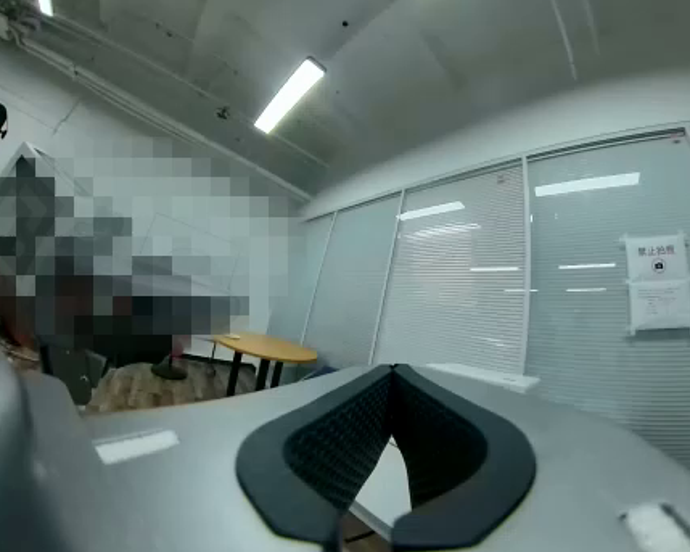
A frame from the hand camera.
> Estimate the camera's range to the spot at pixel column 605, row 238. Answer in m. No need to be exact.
0.8
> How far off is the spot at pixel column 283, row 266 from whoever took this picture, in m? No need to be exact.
3.7
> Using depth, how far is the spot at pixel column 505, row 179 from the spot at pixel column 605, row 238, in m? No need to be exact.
0.8
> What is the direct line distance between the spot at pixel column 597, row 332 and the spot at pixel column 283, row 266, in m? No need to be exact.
3.7
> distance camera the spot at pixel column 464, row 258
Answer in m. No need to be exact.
1.4
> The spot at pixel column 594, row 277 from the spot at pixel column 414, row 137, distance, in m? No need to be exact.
2.1
